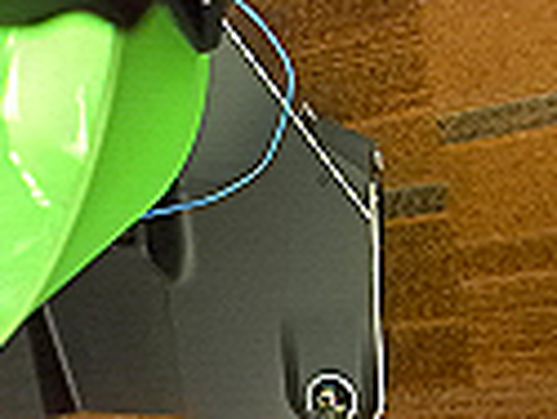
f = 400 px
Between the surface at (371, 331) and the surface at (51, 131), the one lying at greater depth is the surface at (371, 331).
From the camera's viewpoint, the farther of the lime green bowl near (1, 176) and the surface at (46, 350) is the surface at (46, 350).
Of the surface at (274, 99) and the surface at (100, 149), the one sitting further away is the surface at (274, 99).
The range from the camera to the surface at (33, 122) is 0.171 m.
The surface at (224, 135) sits 0.397 m from the camera.
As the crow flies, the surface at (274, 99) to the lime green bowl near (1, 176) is 0.263 m.
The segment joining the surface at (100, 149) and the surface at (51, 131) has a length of 0.091 m.
